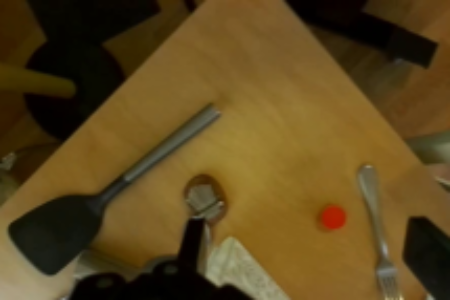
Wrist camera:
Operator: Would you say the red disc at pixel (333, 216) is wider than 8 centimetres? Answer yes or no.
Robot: no
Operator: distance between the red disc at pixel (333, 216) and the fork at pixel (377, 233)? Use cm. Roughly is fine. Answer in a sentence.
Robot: They're about 6 centimetres apart.
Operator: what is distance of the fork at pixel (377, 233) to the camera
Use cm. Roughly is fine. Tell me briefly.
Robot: Maybe 49 centimetres.
